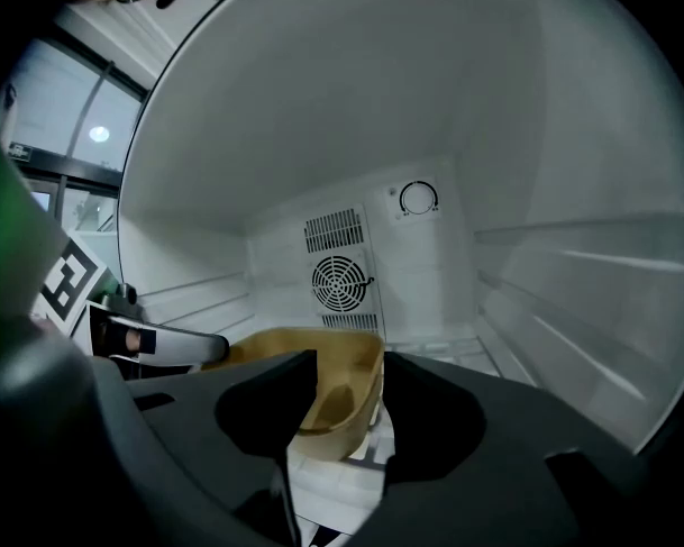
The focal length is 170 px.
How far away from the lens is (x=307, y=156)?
147mm

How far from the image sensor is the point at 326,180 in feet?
0.66

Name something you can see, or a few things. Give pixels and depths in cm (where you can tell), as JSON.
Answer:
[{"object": "thermostat dial", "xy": [418, 198], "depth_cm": 18.2}, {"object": "wire shelf", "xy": [440, 349]}]

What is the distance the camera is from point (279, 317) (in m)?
0.30

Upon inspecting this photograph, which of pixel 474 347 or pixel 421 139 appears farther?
pixel 474 347

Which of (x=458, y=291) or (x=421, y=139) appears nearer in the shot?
(x=421, y=139)

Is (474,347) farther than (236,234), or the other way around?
(236,234)

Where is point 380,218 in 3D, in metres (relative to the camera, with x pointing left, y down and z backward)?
(-0.048, -0.069, -0.205)

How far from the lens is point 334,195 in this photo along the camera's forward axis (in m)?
0.22

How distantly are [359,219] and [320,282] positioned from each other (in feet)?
0.33

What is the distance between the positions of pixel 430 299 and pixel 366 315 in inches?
3.47

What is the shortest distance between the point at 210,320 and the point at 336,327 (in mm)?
195

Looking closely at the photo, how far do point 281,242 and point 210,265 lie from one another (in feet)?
0.39

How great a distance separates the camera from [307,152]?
14.1 cm

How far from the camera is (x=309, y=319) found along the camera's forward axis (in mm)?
275

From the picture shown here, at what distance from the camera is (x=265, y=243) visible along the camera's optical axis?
0.28m

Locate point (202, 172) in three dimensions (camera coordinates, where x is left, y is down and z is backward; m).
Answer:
(0.133, -0.095, -0.121)

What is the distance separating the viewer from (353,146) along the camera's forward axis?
5.51 inches
